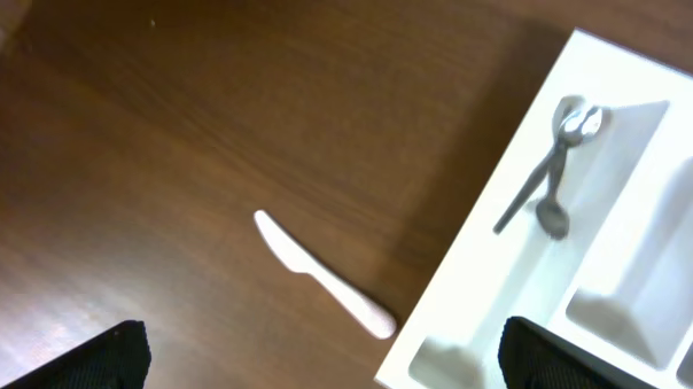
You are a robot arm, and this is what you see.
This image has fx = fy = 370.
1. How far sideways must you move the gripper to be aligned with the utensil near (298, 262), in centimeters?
2.8 to the left
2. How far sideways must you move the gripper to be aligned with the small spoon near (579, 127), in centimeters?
23.6 to the right
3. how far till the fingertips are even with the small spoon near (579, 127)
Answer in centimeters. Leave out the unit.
27.1
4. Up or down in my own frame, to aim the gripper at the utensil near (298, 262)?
down
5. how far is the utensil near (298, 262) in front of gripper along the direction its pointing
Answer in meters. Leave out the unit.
0.237
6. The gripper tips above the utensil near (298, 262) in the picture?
no
